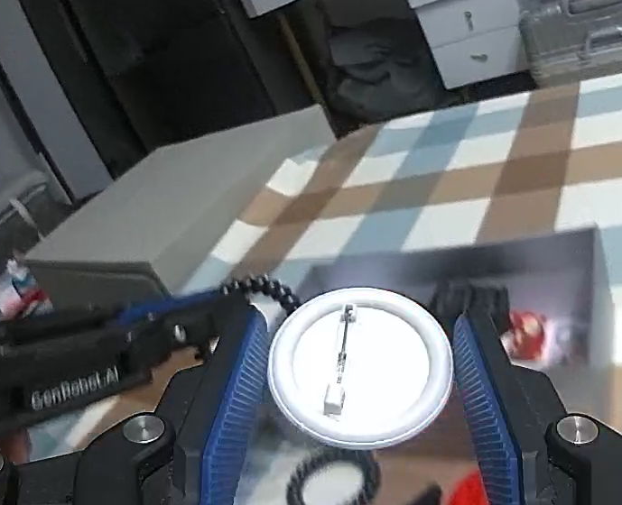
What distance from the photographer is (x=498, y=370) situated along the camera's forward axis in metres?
0.094

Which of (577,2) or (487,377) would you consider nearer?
(487,377)

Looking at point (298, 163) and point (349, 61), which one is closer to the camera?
point (298, 163)

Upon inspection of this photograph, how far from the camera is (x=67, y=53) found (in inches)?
102.78

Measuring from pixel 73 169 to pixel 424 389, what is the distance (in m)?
3.431

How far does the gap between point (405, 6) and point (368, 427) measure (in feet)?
7.232

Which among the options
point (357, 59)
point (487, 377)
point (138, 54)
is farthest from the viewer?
point (138, 54)

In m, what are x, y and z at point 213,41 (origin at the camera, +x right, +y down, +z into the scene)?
(-0.398, -0.823, 2.064)

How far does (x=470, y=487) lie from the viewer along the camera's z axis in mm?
238

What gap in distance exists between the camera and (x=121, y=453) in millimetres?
77

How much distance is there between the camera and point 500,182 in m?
0.465

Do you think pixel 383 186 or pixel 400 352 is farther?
pixel 383 186

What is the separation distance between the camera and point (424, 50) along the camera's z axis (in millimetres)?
1938

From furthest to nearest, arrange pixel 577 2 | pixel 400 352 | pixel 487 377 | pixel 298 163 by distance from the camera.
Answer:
pixel 577 2 > pixel 298 163 > pixel 400 352 > pixel 487 377

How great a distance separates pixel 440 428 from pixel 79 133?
3.116 meters

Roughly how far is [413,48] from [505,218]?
1.722m

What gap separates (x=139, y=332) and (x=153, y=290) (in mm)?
412

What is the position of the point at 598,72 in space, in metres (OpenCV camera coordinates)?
(0.757, -0.461, 1.269)

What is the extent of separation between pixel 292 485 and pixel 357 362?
0.199 metres

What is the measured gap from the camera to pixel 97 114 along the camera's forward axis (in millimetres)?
2793

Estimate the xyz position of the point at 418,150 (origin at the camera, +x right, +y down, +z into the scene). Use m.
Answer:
(0.119, -0.113, 0.602)

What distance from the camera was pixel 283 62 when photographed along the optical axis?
2.171 meters

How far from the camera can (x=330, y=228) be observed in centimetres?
54.1
